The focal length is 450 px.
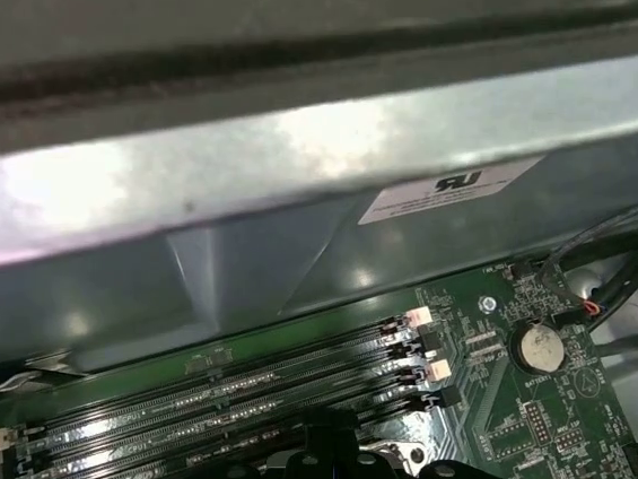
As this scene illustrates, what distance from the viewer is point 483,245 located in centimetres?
15.1

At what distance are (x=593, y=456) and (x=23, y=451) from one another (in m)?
0.217

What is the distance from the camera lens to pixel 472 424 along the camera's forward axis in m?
0.179

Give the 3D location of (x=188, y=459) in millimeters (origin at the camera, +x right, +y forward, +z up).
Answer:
(-47, 154, -79)

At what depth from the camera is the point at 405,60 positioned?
0.034 m

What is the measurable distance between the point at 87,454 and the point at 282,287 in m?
0.098

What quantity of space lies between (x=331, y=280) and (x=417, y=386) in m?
0.071

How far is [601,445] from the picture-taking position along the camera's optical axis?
187 millimetres

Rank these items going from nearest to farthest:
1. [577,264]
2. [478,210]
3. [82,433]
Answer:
1. [478,210]
2. [82,433]
3. [577,264]

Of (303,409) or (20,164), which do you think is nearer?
(20,164)

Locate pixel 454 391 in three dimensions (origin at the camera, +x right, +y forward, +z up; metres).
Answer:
(0.050, 0.165, -0.056)

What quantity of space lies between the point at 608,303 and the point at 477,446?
0.334 feet

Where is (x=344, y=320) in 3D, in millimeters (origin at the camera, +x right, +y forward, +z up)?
(10, 181, -33)

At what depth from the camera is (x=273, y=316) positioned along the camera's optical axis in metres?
0.161

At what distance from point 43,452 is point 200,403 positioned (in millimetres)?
53

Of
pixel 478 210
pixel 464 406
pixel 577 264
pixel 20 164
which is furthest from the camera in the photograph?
pixel 577 264

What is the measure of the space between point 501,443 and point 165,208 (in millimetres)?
193

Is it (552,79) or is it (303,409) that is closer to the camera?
(552,79)

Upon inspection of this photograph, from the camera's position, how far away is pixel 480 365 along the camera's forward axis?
188 mm

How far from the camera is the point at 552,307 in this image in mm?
203

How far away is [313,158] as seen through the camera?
0.099ft

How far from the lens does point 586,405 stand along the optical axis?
7.55 inches

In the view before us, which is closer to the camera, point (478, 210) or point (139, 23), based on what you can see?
point (139, 23)
